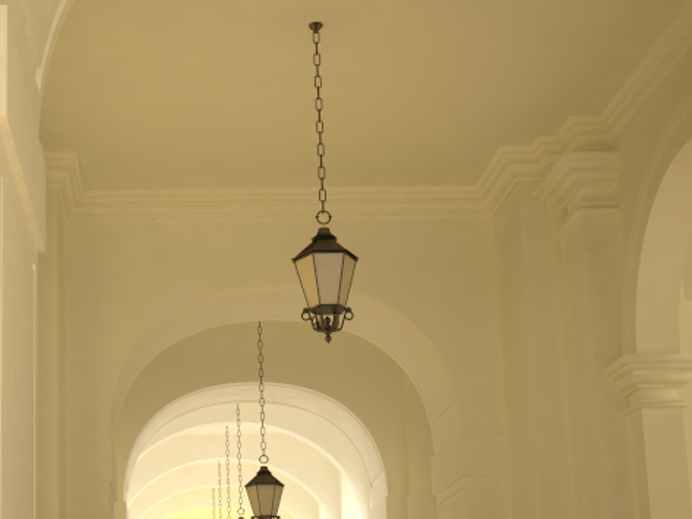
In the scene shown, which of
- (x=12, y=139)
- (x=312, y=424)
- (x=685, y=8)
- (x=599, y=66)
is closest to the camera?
(x=12, y=139)

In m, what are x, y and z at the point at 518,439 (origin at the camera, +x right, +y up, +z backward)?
(1.69, -1.78, -12.77)

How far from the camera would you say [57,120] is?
11.6 meters

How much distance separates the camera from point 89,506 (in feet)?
40.7

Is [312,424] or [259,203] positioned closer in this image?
[259,203]

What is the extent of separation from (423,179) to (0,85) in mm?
9242

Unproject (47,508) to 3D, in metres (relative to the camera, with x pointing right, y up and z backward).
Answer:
(-2.72, -2.26, -11.37)

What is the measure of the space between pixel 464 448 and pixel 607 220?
2.67 meters

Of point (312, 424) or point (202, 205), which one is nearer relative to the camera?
point (202, 205)

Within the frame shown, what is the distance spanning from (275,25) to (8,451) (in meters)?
6.37

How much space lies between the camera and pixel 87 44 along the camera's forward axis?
10.4m

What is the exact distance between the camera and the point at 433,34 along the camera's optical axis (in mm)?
10657

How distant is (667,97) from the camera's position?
11096 millimetres

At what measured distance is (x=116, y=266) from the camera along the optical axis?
13.2 meters

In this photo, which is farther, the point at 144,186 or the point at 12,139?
the point at 144,186

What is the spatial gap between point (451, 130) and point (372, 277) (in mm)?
1880

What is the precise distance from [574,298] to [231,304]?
370cm

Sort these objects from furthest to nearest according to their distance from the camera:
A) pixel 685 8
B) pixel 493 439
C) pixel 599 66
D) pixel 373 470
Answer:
pixel 373 470
pixel 493 439
pixel 599 66
pixel 685 8

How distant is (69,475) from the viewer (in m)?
12.4

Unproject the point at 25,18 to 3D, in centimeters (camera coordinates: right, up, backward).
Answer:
(-136, 102, -550)

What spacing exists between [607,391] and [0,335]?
8.06 m

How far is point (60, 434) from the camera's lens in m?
11.9

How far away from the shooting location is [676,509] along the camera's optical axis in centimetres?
1100
